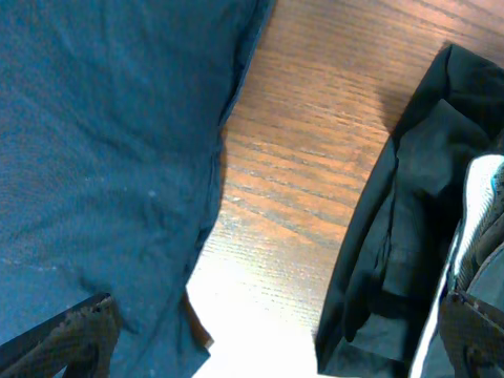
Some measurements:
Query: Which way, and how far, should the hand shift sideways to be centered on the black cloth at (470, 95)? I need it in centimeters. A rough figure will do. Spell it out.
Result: Right by fifteen centimetres.
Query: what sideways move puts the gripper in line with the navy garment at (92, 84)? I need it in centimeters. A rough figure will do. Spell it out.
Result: Left by ten centimetres.
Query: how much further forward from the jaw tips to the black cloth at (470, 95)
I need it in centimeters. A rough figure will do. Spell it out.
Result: Twenty-one centimetres.
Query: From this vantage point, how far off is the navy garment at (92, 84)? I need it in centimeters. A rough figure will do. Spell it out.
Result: Nineteen centimetres.
